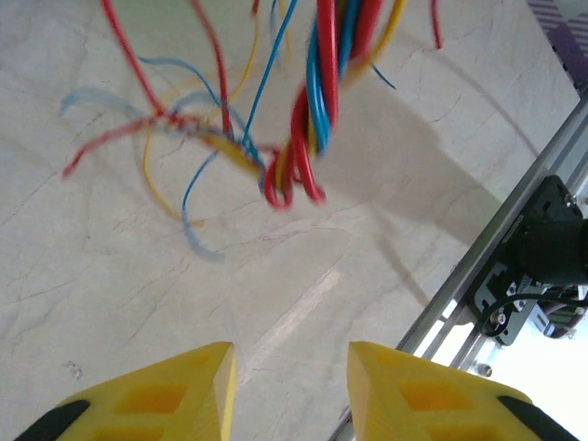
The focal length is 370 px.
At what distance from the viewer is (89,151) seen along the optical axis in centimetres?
22.9

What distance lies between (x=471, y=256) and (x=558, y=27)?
0.385 metres

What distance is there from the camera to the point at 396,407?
0.202 feet

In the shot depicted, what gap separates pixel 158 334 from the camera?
0.767 ft

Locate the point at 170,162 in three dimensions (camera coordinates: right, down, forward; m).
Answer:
(-0.084, -0.040, 0.249)

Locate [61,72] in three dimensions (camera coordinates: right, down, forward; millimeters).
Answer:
(-147, -94, 227)

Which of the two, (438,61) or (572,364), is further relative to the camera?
(572,364)

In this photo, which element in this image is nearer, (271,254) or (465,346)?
(271,254)

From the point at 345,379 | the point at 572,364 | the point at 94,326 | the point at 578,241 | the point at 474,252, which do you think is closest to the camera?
the point at 94,326

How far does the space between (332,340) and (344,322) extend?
17 mm

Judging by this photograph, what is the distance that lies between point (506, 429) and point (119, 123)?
0.253 metres

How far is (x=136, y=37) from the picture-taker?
0.248 meters

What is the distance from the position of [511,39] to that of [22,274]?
520 mm

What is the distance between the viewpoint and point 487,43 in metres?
0.404

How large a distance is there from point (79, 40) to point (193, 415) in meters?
0.259

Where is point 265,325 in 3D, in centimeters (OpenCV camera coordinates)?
(-2.1, 7.6, 26.4)

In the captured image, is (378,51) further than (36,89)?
Yes

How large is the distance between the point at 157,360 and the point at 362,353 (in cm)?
19.1

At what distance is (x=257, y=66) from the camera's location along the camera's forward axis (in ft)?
0.933

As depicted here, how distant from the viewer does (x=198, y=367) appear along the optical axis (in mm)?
76

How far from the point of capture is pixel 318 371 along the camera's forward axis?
0.909ft

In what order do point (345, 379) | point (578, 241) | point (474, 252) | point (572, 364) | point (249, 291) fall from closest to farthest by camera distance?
point (249, 291) < point (345, 379) < point (578, 241) < point (474, 252) < point (572, 364)

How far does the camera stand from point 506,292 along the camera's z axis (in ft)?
1.169
